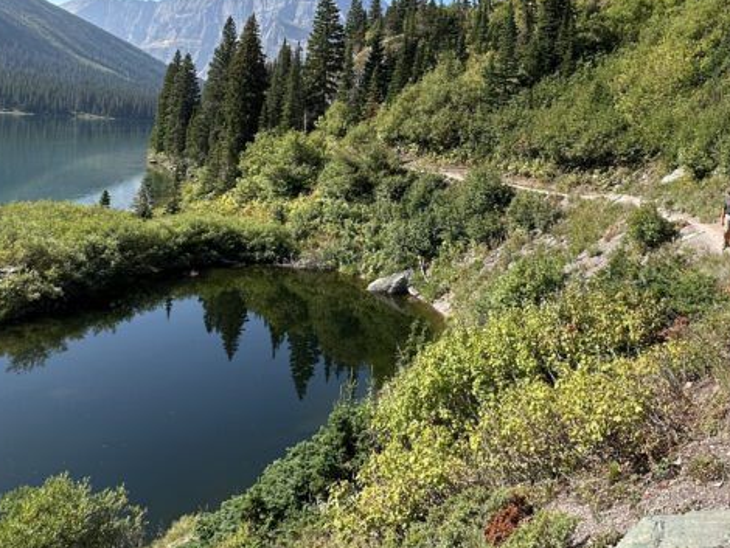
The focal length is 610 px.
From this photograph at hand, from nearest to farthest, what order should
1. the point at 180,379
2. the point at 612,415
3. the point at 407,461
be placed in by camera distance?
the point at 612,415 < the point at 407,461 < the point at 180,379

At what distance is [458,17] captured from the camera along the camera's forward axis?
61.3m

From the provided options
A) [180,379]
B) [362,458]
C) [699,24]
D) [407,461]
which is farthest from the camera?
[699,24]

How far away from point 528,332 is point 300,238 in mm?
29130

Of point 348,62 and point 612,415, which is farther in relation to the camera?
point 348,62

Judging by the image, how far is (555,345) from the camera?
11.4 metres

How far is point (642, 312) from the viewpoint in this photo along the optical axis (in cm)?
1181

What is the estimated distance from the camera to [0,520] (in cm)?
1350

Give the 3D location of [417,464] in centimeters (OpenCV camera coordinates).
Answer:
(80, 246, 894)

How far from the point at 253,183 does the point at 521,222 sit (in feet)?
89.4

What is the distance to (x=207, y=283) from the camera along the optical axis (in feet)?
116

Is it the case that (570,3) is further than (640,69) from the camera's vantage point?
Yes

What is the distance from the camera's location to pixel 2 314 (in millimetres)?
27403

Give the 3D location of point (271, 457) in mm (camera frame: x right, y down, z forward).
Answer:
(-2188, 4418, 17491)

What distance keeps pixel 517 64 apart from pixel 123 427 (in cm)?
3292

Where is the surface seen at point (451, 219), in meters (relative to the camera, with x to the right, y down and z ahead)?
(4.55, -2.94, 30.87)

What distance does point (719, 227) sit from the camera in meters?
17.3

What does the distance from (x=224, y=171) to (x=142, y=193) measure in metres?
6.64

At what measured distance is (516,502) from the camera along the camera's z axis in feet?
25.5

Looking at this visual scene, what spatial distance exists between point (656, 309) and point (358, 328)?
16.2 metres

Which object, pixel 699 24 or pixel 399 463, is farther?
pixel 699 24

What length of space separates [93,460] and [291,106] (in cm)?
4477

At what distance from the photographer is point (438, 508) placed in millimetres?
8534
